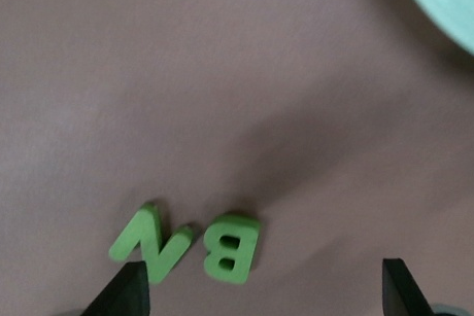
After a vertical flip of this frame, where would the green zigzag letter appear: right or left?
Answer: left
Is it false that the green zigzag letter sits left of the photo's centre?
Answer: no
